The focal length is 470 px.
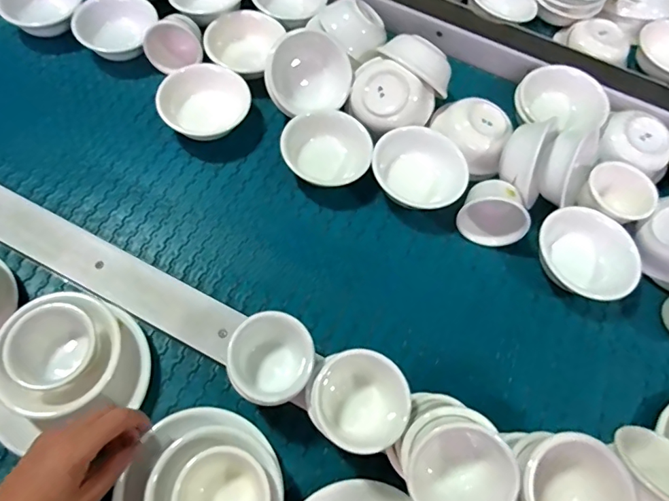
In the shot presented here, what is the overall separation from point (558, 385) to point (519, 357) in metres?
0.05

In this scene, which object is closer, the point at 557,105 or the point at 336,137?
the point at 336,137

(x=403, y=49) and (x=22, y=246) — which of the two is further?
(x=403, y=49)

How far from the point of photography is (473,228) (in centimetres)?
57.4

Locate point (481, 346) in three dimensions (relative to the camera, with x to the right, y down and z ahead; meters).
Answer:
(0.163, 0.107, 0.548)

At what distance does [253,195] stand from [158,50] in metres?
0.25

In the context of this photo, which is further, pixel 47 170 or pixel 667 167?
pixel 667 167

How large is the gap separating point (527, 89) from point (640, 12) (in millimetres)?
267

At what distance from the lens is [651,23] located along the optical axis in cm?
73.7

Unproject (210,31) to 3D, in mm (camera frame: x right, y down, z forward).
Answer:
(-173, -305, 625)

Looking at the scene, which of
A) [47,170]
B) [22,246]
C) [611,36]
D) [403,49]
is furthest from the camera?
[611,36]

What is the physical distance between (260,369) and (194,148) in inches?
11.79

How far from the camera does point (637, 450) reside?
0.41 m

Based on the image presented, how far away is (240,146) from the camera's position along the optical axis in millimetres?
597

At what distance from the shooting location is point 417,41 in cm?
61.1

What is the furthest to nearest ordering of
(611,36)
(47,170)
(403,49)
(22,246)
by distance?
1. (611,36)
2. (403,49)
3. (47,170)
4. (22,246)

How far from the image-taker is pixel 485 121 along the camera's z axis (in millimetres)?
602

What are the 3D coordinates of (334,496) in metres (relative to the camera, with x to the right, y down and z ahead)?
(-0.001, 0.225, 0.445)

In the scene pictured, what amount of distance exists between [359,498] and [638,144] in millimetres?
547

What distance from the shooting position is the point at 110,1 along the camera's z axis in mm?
626

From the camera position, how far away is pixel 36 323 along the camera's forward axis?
1.390 ft

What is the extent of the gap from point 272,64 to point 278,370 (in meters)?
0.37

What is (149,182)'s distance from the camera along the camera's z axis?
1.839 feet
